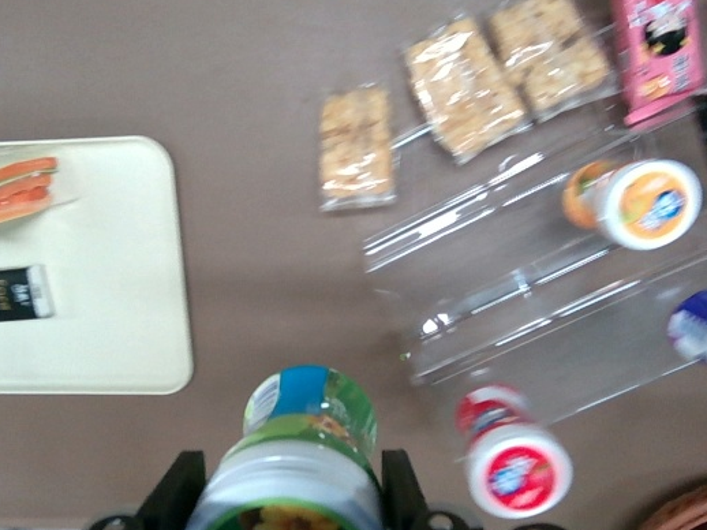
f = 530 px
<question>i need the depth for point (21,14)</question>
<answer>roughly 0.490 metres</answer>
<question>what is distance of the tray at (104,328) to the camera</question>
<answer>roughly 0.544 metres</answer>
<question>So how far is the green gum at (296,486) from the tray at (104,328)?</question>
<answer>roughly 0.493 metres</answer>
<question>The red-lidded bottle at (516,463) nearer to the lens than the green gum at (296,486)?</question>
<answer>no</answer>
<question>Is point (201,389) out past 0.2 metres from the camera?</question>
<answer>yes</answer>
